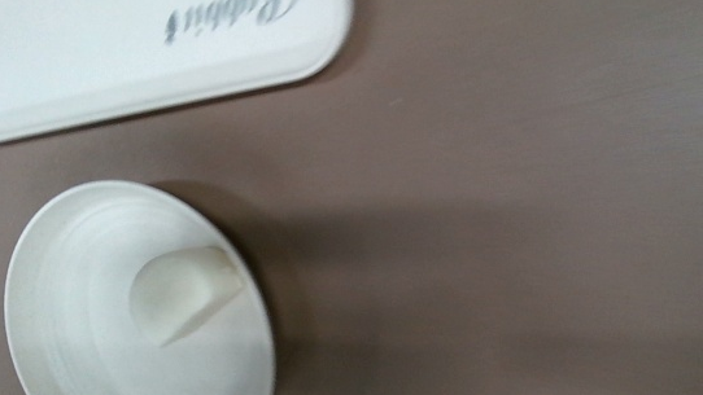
For this image, determine the depth of the plate at (84, 358). No need to be exact.
About 0.34 meters.
For this image, determine the depth of the bun at (183, 290). No need to be exact.
About 0.30 meters.
Report the point-to-point distance between the plate at (84, 358) and the bun at (183, 290). No need to be exact.
About 0.10 meters.
Give me the longest visible dimension of the bun at (183, 290). No need to be exact.
About 0.07 meters.
Does the bun at (183, 290) measure less than 0.03 meters from side to side? (Y/N)
N.
